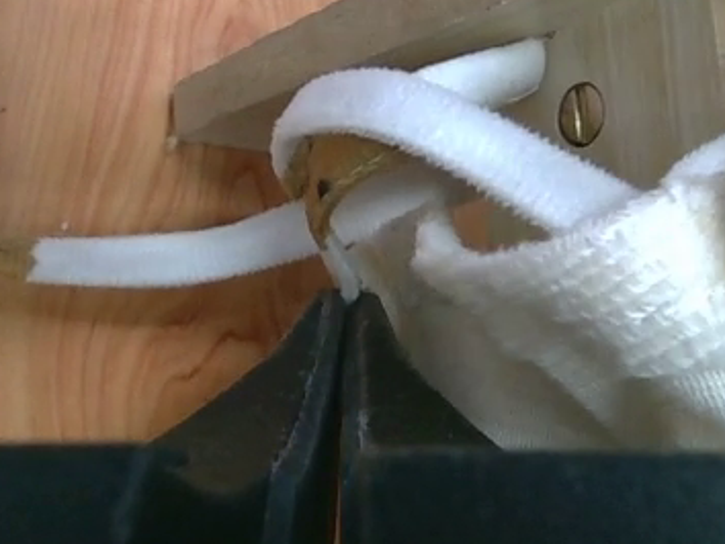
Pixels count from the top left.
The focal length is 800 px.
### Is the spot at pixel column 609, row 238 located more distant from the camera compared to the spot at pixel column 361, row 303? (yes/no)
no

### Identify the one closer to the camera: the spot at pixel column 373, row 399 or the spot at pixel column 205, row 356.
the spot at pixel column 373, row 399

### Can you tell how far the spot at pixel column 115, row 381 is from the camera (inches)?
6.6 inches

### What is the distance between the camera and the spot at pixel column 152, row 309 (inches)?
6.9 inches

